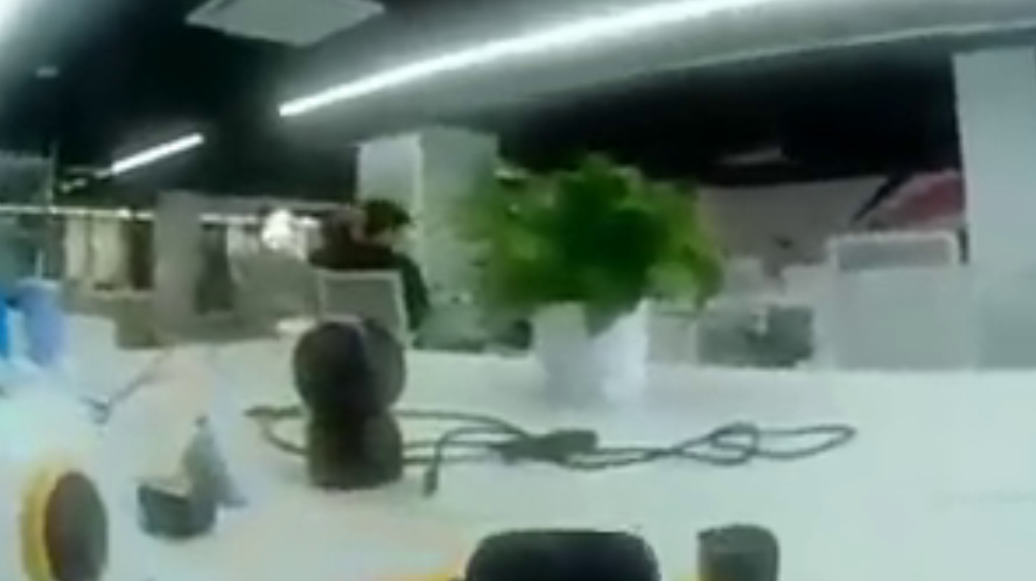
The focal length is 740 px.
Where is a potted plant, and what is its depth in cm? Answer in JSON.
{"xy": [596, 243], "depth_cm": 88.0}
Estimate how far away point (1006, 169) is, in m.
4.256
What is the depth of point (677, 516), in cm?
48.5
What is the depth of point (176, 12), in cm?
364.0
